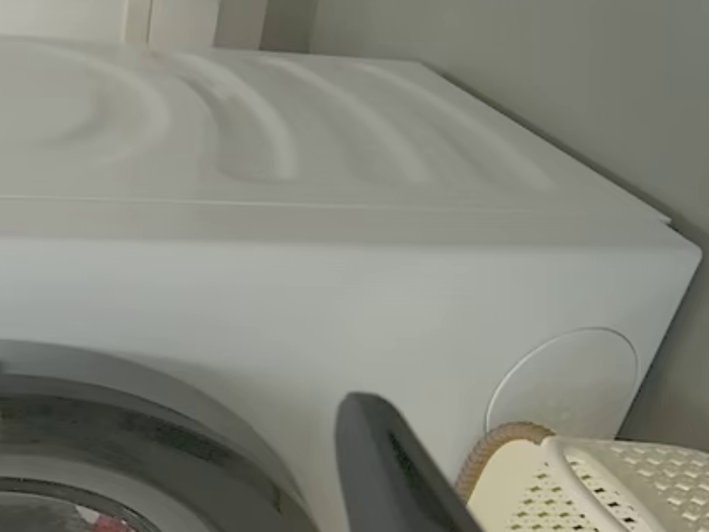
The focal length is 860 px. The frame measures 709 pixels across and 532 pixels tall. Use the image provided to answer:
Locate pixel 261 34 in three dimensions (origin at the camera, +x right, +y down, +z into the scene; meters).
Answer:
(-0.139, -0.333, 1.271)

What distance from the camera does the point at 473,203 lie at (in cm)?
61.1

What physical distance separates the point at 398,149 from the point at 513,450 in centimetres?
24.8

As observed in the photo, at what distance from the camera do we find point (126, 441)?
1.468 feet

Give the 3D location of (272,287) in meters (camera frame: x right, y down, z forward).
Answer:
(-0.048, 0.012, 0.498)

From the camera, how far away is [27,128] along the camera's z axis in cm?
58.2

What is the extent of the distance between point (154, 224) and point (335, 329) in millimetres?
127

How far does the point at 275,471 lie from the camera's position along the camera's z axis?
20.10 inches

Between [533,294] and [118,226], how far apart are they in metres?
0.261

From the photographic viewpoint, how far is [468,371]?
0.580 metres

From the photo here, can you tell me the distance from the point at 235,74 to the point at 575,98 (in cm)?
29.8

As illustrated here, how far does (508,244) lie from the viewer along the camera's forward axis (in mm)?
555

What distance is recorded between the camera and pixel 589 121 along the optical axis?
2.482ft

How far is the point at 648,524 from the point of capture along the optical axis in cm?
48.4

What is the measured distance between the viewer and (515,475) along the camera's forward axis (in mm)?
611

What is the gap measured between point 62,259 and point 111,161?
0.129m

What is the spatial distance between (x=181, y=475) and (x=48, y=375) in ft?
0.319

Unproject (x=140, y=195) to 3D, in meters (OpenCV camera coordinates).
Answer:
(-0.129, -0.044, 0.513)
